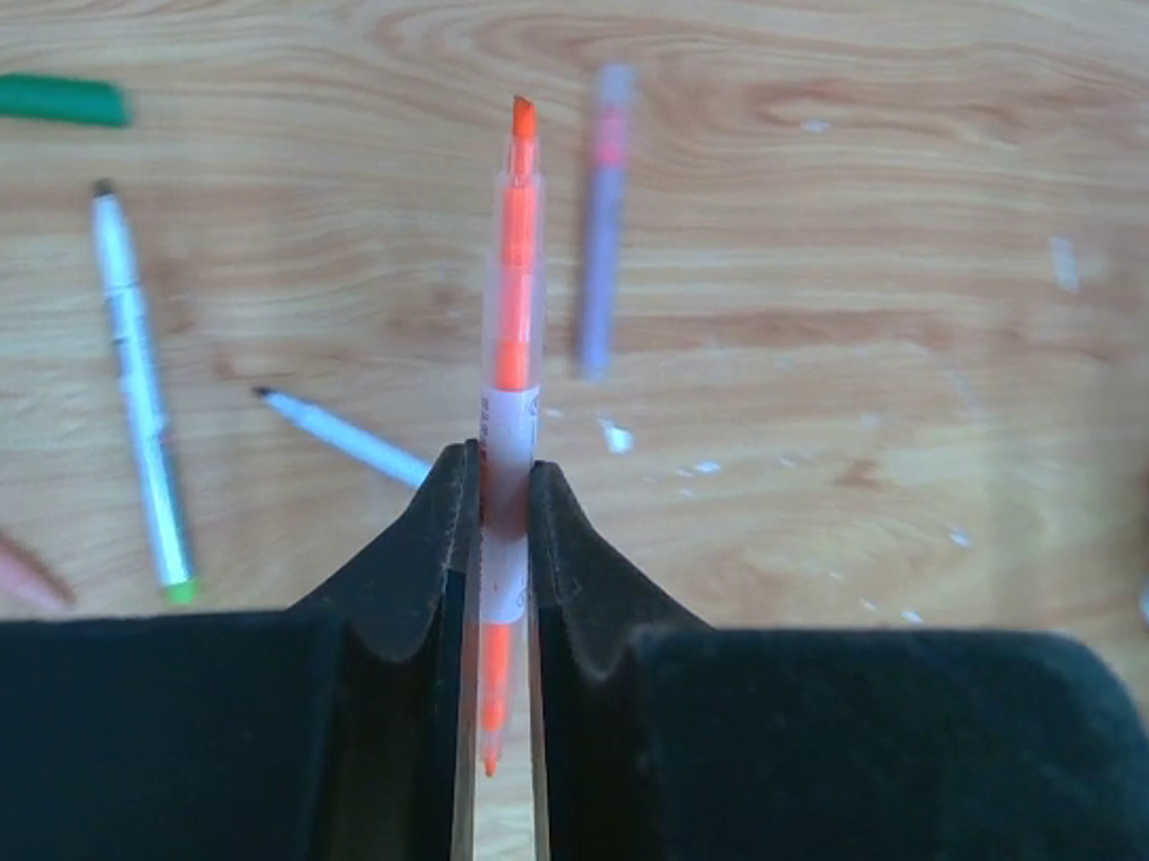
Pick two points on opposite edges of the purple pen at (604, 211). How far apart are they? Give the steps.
Real size ≈ 11.8 cm
Edge pixels: (592, 377), (615, 65)
Size in pixels = √((615 − 592)² + (377 − 65)²) = 313 px
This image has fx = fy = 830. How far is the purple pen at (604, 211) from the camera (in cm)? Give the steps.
Distance from the camera = focal length × real size / size in pixels = 830 × 11.8 / 313 = 31.3 cm
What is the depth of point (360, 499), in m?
0.283
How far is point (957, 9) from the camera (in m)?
0.376
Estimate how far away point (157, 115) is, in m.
0.263
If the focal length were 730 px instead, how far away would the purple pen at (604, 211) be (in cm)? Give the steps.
Distance from the camera = focal length × real size / size in pixels = 730 × 11.8 / 313 = 27.5 cm
